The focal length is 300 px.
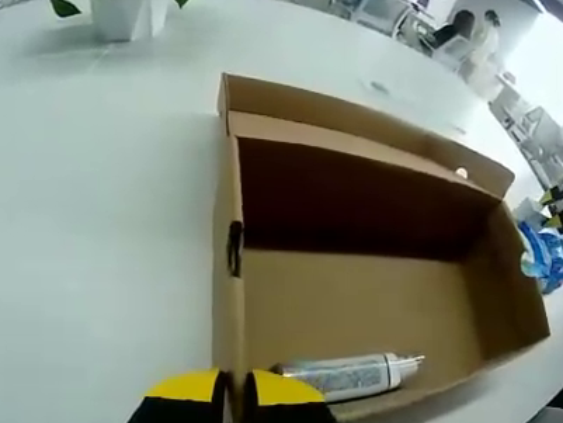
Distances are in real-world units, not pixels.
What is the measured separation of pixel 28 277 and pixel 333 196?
0.791 ft

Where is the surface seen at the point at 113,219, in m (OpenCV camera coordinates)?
(-0.136, 0.005, 0.212)

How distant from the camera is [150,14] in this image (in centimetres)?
38.8

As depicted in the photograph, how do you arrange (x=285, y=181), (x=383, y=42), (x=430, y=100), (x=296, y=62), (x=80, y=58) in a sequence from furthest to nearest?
1. (x=383, y=42)
2. (x=430, y=100)
3. (x=296, y=62)
4. (x=80, y=58)
5. (x=285, y=181)

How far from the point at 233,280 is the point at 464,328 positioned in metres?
0.27

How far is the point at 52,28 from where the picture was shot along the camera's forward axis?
1.334 feet

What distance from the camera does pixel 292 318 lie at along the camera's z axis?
0.20 m

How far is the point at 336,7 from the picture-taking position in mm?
2350

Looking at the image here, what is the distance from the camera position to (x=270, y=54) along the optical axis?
1.584 ft

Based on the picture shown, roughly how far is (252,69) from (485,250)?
1.328 feet

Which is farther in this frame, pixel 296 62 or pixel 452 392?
pixel 296 62

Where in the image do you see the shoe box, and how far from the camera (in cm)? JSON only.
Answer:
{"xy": [364, 290], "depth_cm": 23.8}

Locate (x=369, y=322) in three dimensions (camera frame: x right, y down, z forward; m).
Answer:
(0.075, 0.088, 0.224)

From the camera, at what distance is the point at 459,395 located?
0.21 m

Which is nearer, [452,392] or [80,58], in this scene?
[452,392]

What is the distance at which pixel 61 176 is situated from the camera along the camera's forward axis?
0.720 ft

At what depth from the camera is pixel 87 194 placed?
0.715 feet

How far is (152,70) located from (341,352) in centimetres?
40.9
